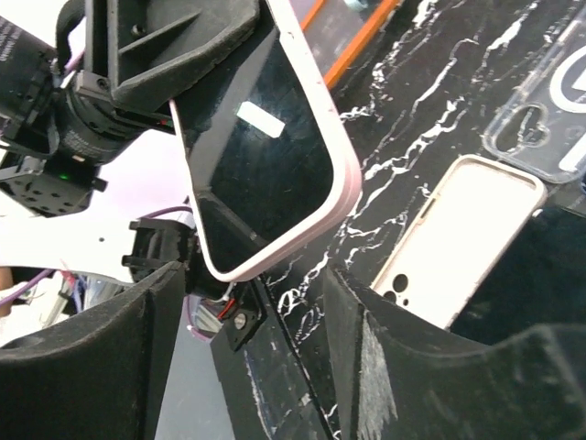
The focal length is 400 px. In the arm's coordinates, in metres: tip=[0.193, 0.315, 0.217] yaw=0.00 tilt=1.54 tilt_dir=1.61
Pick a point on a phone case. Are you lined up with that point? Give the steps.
Phone case: at (483, 202)
Where the gripper would land if lowered vertically: (251, 271)
Offset right in the picture ≈ 0.030 m
Offset up in the picture ≈ 0.115 m
Picture right, in the arm's axes = (cos(yaw), sin(yaw)) = (cos(0.00), sin(0.00)) = (1.000, 0.000)
Picture up, in the arm's axes = (-sin(yaw), cos(yaw)) = (0.000, 1.000)
Move = offset right × picture right + offset up × picture up = 0.030 × (1.000, 0.000) + 0.115 × (0.000, 1.000) = (0.030, 0.115) m
Goal = tip + move = (0.193, 0.315) + (0.030, 0.115) = (0.223, 0.430) m
Length of the move = √(0.030² + 0.115²) = 0.119 m
Lined up (within 0.02 m)? 0.119 ≥ 0.02, so no
